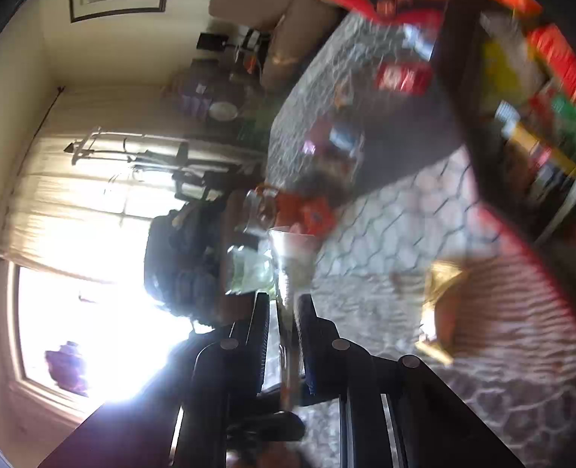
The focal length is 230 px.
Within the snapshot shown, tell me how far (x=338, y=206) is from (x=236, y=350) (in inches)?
10.58

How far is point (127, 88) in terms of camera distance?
1.489 m

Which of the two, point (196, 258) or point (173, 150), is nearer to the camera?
point (196, 258)

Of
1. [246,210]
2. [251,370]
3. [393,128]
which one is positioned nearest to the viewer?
[251,370]

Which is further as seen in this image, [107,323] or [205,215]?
[107,323]

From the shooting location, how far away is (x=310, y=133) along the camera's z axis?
0.341 meters

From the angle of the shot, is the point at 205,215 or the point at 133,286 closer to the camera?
the point at 205,215

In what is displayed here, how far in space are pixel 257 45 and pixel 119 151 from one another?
113.3 cm

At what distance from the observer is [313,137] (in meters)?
0.332

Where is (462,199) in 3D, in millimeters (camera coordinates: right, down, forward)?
(140, -28, 146)

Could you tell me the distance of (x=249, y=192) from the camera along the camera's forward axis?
0.483m

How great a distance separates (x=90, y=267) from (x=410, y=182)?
207.3 centimetres

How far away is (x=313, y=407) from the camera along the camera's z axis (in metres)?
0.278

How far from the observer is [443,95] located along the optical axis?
0.156 meters

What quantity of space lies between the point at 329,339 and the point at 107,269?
6.432 ft

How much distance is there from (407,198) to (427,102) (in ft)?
0.347

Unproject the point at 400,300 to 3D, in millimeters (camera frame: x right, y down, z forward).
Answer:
(106, 62, 194)

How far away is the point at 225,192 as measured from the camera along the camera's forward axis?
3.777ft

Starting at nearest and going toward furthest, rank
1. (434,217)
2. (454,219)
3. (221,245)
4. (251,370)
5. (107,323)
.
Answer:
(251,370) < (454,219) < (434,217) < (221,245) < (107,323)

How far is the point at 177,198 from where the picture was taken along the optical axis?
5.004ft

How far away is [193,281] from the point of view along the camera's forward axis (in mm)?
1094

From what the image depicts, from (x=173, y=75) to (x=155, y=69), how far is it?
19.6 cm

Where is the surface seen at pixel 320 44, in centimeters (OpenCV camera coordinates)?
(14.3, -80.8, 74.0)
